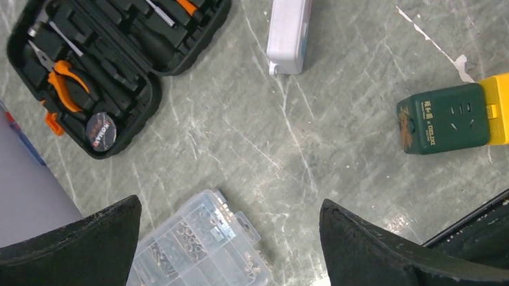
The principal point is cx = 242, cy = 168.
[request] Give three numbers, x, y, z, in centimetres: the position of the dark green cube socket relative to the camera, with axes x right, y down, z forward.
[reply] (17.7, -4.7, 26.3)
